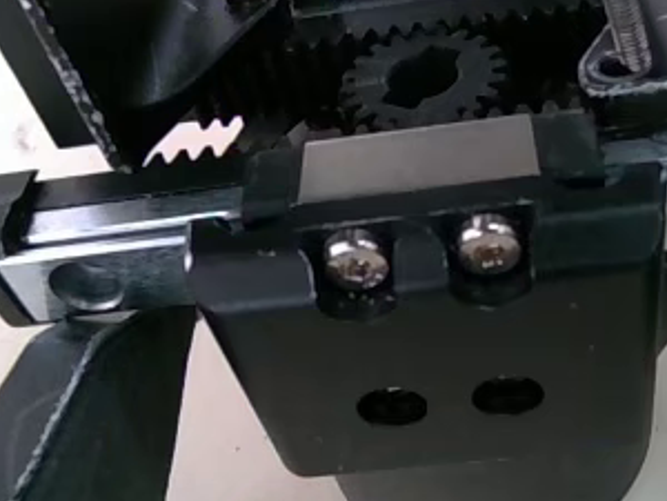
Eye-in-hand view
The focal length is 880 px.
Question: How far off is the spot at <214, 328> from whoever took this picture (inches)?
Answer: 3.0 in

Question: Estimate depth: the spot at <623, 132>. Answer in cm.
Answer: 7.0 cm

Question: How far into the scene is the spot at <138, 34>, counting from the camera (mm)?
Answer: 85 mm

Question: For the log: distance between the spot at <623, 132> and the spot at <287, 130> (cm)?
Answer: 3.7 cm

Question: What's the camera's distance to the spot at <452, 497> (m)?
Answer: 0.100 m

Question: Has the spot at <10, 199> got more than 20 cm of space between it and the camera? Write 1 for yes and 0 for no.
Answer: 0

